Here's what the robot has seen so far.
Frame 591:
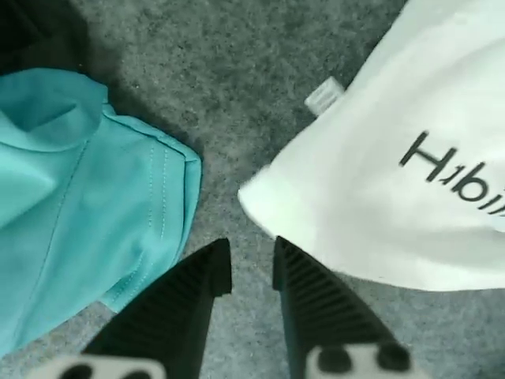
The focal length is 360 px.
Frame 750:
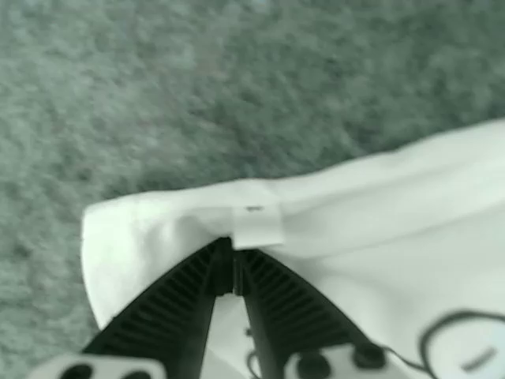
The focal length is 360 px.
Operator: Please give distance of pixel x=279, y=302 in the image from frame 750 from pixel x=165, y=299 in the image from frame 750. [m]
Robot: 0.031
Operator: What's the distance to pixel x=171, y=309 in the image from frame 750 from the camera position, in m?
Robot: 0.096
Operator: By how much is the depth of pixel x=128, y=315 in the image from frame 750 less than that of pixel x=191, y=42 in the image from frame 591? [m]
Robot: 0.053
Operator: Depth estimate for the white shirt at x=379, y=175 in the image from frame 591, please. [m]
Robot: 0.170
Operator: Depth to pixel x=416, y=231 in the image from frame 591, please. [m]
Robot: 0.181
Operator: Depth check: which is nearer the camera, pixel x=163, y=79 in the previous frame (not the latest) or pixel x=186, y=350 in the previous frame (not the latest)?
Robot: pixel x=186, y=350 in the previous frame (not the latest)
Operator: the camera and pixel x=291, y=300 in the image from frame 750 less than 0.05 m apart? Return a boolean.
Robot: false
